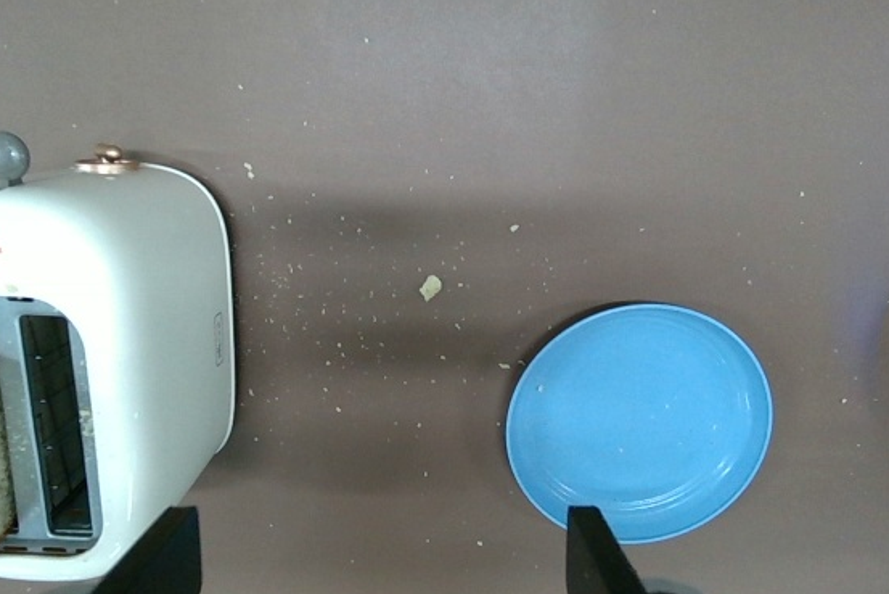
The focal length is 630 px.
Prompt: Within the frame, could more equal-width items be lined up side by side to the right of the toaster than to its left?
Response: yes

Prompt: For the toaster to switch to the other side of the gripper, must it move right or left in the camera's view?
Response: right

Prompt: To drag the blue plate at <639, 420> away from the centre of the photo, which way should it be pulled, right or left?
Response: right

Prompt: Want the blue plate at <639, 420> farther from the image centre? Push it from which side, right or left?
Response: left

